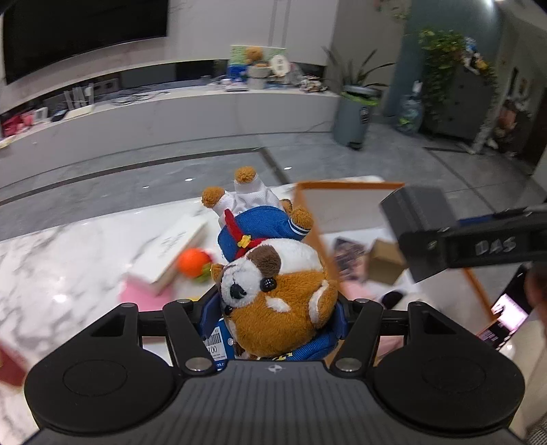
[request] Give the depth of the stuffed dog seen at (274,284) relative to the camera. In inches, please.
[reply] Approx. 4.5 in
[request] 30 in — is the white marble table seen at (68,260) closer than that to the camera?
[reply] Yes
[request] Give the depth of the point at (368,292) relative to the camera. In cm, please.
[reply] Approx. 32.0 cm
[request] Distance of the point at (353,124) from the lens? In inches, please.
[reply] Approx. 61.3 in
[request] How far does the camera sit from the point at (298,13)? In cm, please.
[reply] Approx. 128.1 cm
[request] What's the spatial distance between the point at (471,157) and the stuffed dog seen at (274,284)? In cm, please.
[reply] Approx. 323.5 cm
